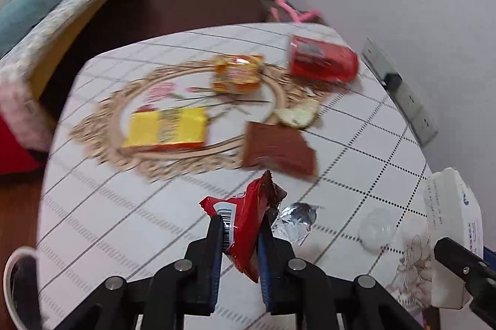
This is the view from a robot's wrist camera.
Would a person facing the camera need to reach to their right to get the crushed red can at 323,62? no
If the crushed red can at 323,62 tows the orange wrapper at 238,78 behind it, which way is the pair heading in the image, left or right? right
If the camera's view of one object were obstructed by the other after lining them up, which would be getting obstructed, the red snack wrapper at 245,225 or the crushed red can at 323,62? the crushed red can
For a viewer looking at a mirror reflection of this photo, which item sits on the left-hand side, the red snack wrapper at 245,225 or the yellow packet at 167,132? the red snack wrapper
